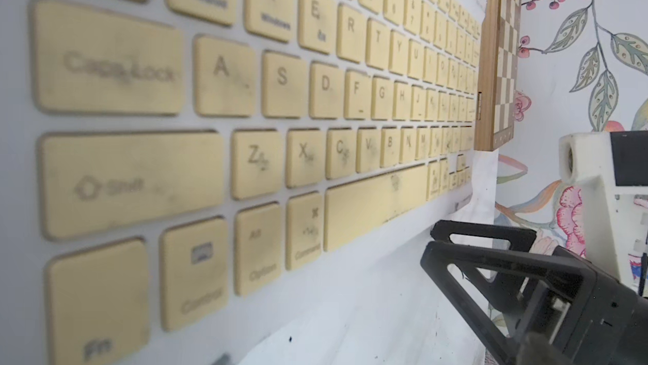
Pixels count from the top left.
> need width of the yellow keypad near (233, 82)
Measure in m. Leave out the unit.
0.013
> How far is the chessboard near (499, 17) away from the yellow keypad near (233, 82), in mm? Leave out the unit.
320
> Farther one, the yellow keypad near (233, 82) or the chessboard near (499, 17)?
chessboard
